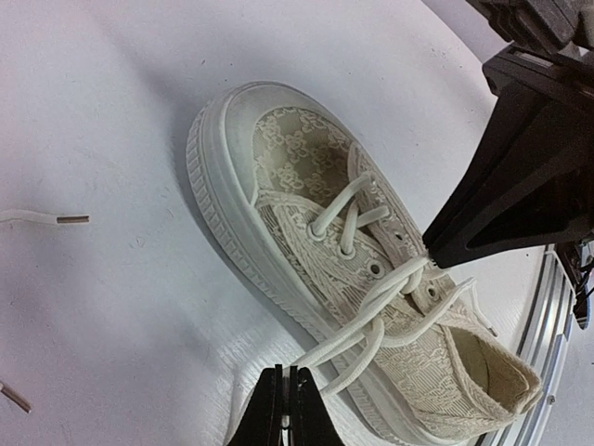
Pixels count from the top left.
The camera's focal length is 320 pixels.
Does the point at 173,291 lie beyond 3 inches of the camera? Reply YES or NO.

YES

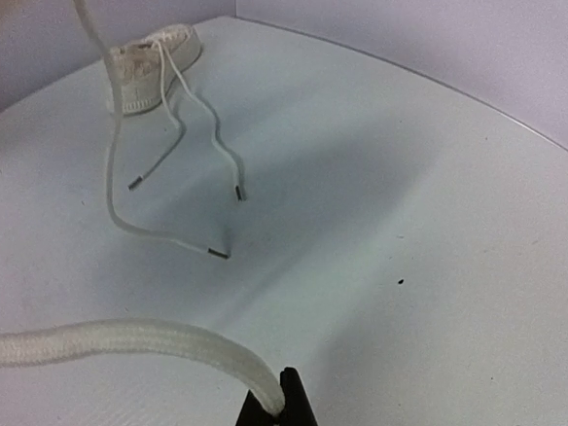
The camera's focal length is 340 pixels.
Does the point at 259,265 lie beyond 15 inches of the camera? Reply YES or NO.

NO

